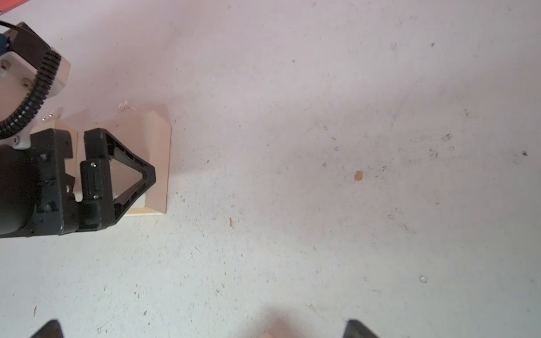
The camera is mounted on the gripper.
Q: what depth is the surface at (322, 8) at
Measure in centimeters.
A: I'd estimate 32 cm.
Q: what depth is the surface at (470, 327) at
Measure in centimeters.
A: I'd estimate 22 cm.
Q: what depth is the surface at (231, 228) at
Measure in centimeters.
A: I'd estimate 27 cm.
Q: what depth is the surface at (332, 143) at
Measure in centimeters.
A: I'd estimate 27 cm.
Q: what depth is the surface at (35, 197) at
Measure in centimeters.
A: I'd estimate 17 cm.
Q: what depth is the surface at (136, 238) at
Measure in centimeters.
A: I'd estimate 28 cm.
